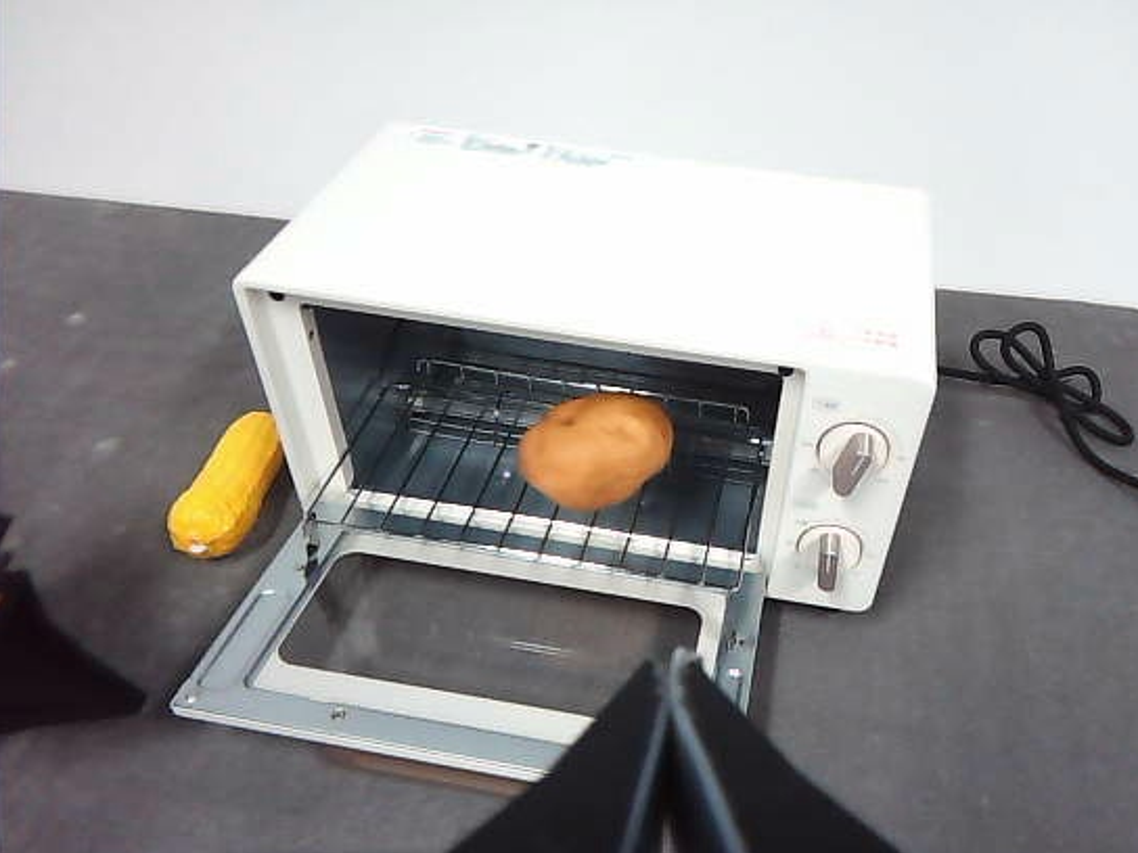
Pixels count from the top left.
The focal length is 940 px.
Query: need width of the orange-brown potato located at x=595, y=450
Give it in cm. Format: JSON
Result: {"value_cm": 6.3}
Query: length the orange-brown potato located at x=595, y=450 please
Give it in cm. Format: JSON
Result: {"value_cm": 8.8}
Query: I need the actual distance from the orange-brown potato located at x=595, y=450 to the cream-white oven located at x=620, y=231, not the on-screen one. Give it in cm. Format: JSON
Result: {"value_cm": 12.8}
